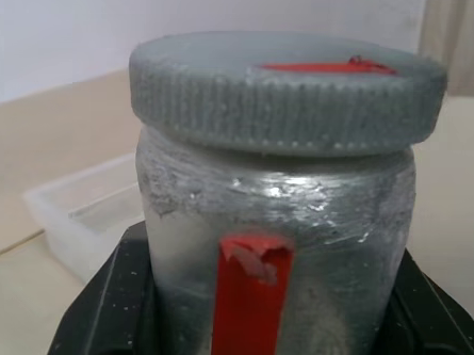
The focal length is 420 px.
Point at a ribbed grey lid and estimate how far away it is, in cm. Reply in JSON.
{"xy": [307, 115], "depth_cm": 5.2}
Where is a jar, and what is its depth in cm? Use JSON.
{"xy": [280, 134], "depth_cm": 5.2}
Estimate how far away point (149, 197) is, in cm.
6.3
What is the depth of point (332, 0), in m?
0.925
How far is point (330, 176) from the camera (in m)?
0.055
